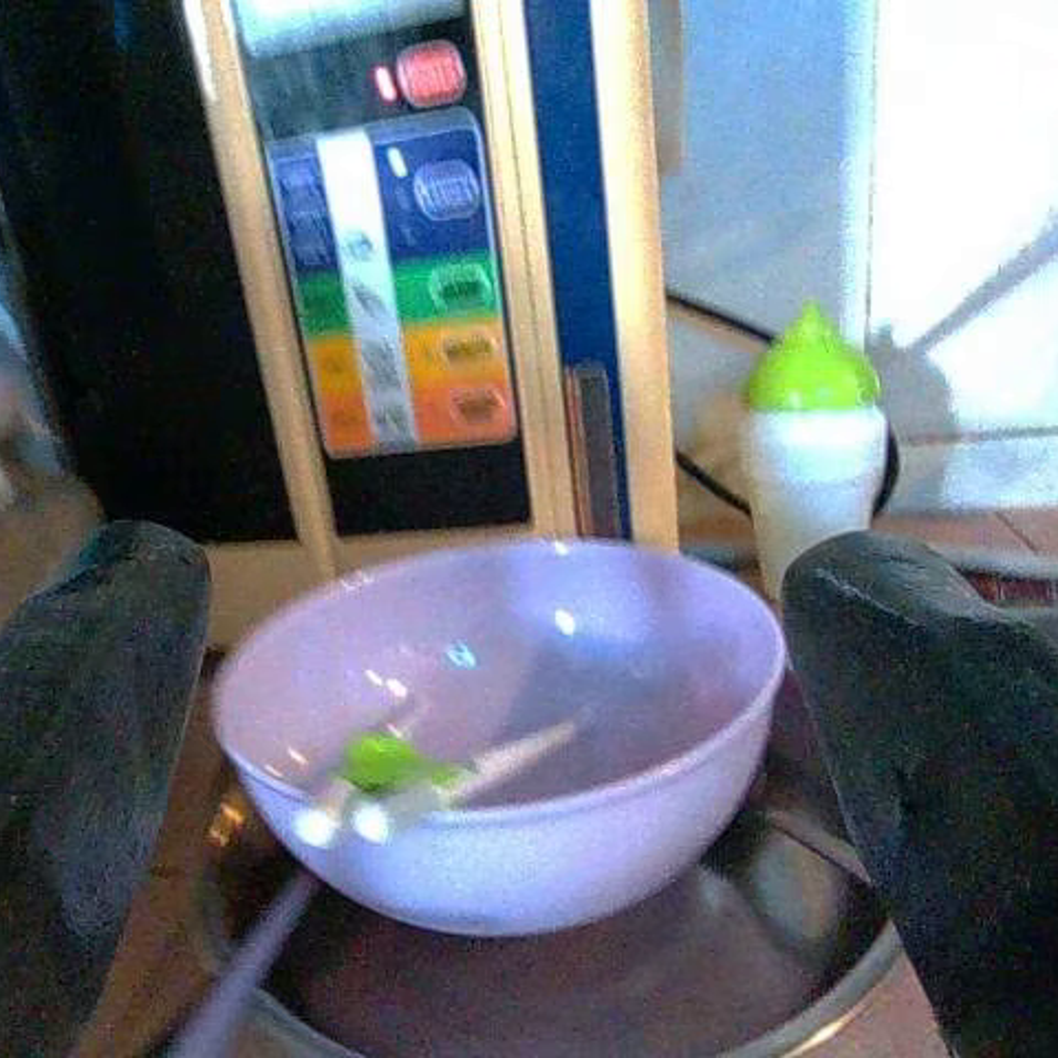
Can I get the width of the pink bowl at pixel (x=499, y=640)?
Approximately 0.126 meters
